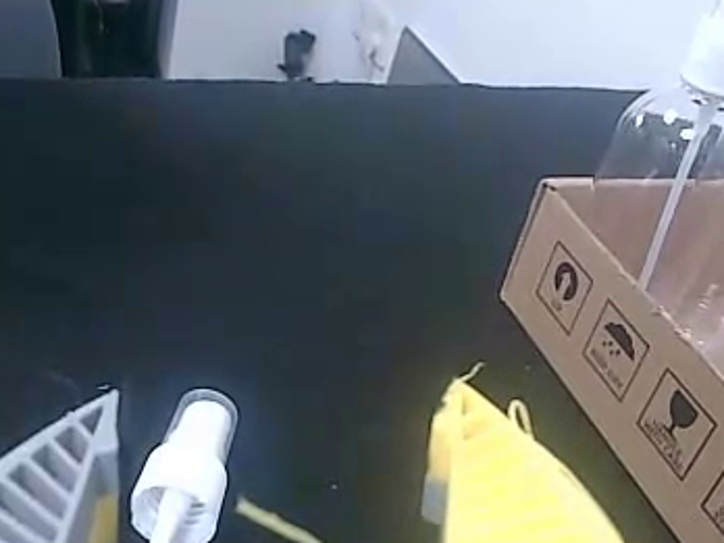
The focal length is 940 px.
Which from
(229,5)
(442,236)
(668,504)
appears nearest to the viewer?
(668,504)

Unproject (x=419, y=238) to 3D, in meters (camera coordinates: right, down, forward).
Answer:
(0.023, -0.014, 0.398)

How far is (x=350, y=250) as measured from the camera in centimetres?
38.1

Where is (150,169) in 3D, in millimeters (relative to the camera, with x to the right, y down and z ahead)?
(-90, -44, 398)

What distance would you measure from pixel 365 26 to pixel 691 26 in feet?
2.80

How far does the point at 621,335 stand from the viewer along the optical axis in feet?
1.02

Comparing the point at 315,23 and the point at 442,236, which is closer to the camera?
the point at 442,236

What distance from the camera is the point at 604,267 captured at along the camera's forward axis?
32.1 cm

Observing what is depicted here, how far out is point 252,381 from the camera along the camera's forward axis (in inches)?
12.09

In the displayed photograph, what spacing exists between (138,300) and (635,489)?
17.2cm

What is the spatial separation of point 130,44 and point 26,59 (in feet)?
4.76

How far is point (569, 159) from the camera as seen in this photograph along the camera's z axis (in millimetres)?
483

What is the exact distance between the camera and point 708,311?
15.31 inches

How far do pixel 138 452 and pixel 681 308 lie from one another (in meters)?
0.21

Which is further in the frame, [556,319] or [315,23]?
[315,23]

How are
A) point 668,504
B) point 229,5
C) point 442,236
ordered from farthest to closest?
point 229,5, point 442,236, point 668,504

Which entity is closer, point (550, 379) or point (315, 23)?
point (550, 379)

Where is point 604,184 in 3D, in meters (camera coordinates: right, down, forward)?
(0.084, -0.031, 0.345)

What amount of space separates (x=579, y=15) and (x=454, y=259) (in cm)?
87.1

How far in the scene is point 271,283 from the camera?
1.154 feet

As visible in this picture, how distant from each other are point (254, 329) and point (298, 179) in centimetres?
10.8

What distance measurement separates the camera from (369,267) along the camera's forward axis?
374mm

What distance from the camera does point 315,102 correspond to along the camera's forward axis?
0.48m
